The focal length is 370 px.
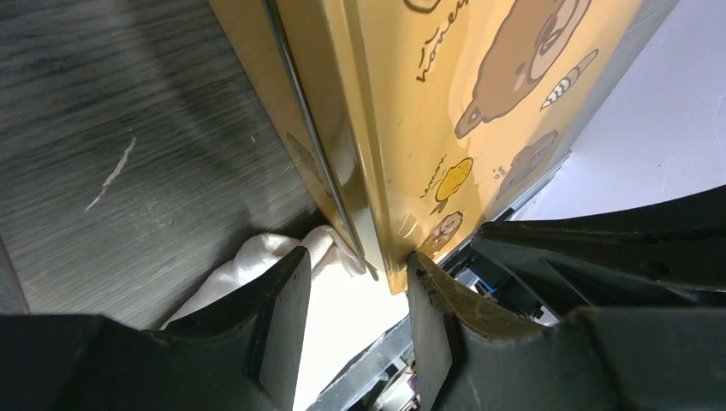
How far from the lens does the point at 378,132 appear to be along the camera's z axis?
0.229ft

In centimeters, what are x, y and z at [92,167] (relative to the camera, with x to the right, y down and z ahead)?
(-6.7, -1.0, 9.0)

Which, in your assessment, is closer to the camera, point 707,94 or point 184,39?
point 184,39

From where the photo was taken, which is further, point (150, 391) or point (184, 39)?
point (184, 39)

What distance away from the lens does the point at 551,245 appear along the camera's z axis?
17.2 cm

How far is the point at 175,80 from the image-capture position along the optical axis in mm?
90

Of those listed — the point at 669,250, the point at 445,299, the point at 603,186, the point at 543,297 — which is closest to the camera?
the point at 445,299

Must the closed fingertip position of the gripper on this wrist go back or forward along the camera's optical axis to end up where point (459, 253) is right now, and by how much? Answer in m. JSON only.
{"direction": "forward", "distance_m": 0.427}

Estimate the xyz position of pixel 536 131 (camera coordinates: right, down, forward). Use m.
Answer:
(0.067, -0.029, 0.142)

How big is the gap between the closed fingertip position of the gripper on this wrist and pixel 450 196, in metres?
0.045

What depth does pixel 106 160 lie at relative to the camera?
0.300 feet

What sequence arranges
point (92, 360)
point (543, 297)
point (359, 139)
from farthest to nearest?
point (543, 297), point (359, 139), point (92, 360)

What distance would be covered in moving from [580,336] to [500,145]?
0.099m

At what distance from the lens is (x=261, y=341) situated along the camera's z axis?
0.248 feet

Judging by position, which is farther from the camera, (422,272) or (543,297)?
(543,297)

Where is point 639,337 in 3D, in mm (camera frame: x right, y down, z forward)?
(25, 12, 33)

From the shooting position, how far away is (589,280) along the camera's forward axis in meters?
0.172

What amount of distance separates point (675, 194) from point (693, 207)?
2.080 feet

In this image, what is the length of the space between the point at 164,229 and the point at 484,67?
0.107 m

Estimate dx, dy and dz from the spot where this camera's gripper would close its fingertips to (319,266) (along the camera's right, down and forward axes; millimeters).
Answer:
(-18, 10, 23)

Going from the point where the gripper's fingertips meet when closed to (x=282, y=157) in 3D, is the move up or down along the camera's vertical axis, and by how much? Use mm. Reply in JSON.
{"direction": "up", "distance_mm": 37}

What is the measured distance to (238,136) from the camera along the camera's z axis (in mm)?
116

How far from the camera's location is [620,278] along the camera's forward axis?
6.08 inches

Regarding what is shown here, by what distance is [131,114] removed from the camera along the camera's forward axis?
0.289 feet

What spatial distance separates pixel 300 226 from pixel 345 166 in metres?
0.105

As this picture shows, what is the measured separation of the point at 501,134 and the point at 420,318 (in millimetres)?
63

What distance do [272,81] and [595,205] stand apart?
0.830 meters
